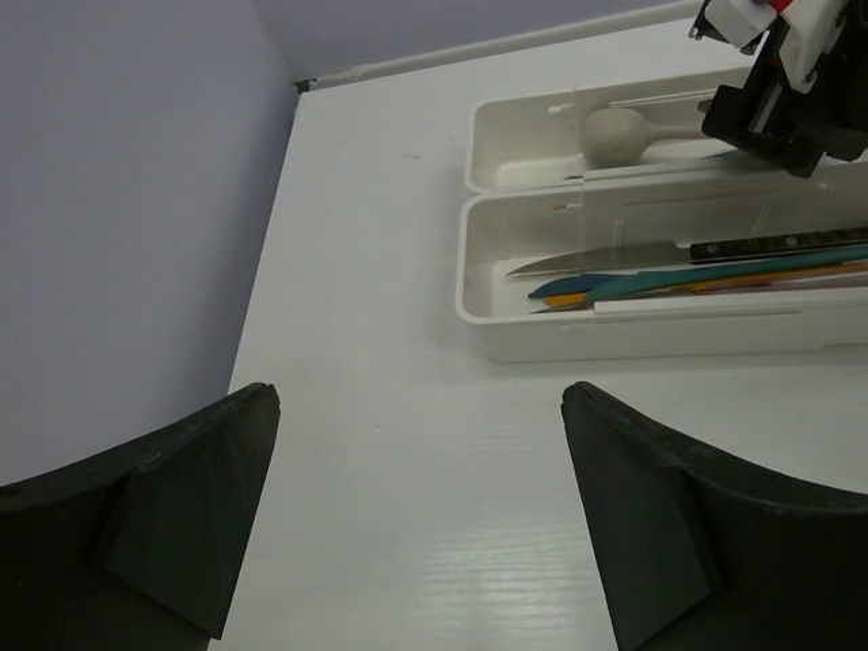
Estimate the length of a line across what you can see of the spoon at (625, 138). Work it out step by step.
Physical size ≈ 8.6 cm
Endpoints: (581, 138), (695, 138)
Size in pixels = 695 − 581 = 114 px
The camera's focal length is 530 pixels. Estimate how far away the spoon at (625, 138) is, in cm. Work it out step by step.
Depth = focal length × physical size ÷ size in pixels = 530 × 8.6 ÷ 114 = 40.0 cm
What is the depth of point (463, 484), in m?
0.316
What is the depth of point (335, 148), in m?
0.504
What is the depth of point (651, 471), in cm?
8.8
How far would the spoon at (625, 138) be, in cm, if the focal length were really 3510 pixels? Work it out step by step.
Depth = focal length × physical size ÷ size in pixels = 3510 × 8.6 ÷ 114 = 264.8 cm
